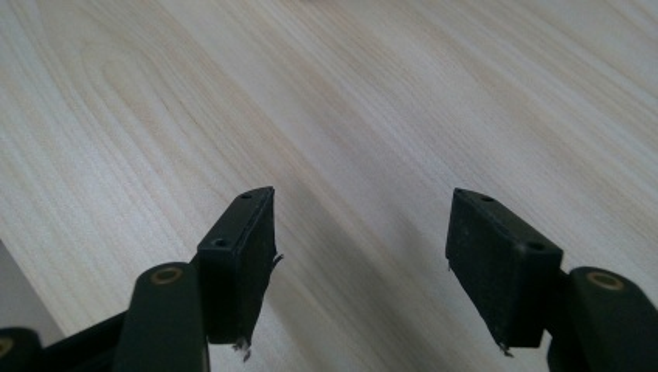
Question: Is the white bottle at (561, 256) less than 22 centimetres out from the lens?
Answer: I can't answer that: there isn't a white bottle in the photo.

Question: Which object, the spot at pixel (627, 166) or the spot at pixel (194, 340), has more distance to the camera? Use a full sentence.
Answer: Of the two, the spot at pixel (627, 166) and the spot at pixel (194, 340), the farther is the spot at pixel (627, 166).

